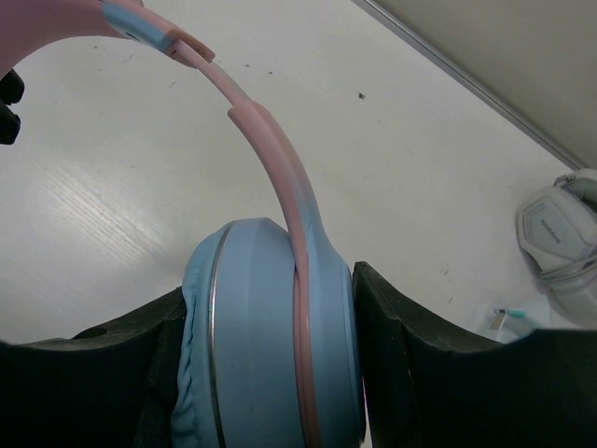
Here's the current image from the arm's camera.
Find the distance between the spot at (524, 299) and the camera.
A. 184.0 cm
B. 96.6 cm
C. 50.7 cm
C.
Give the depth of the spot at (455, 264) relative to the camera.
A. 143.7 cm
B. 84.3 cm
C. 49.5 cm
C.
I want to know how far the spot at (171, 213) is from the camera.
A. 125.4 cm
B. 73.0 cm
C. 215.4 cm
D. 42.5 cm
D.
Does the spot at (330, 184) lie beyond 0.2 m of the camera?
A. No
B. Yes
B.
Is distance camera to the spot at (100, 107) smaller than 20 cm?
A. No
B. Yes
A.
